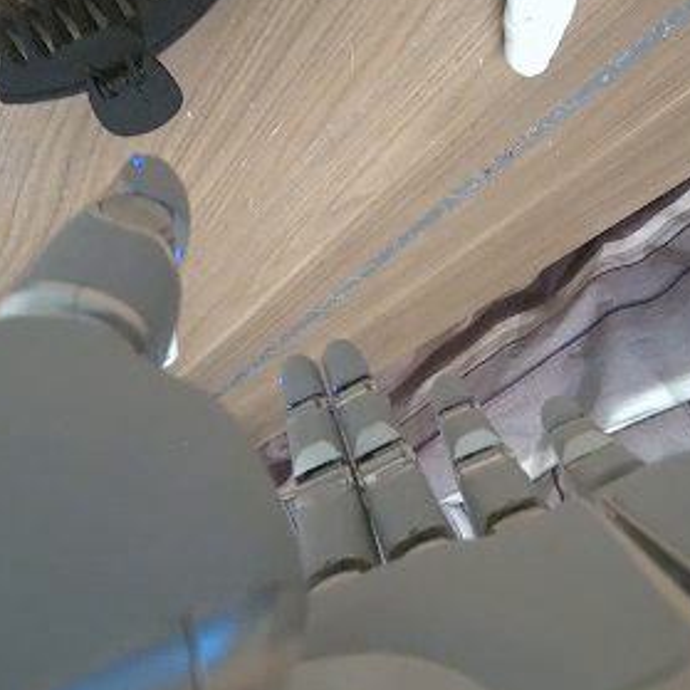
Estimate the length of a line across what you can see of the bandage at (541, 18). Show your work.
Actual size ≈ 3.5 cm
Endpoints: (503, 18), (570, 18)
Size in the image = 570 − 503 = 67 px
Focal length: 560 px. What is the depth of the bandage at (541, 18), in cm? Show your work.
Depth = focal length × actual size / size in the image = 560 × 3.5 / 67 = 29.3 cm
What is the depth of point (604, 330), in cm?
66.1
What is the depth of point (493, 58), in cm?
34.9
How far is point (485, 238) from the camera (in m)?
0.582
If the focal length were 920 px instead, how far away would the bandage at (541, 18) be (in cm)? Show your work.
Depth = focal length × actual size / size in the image = 920 × 3.5 / 67 = 48.1 cm
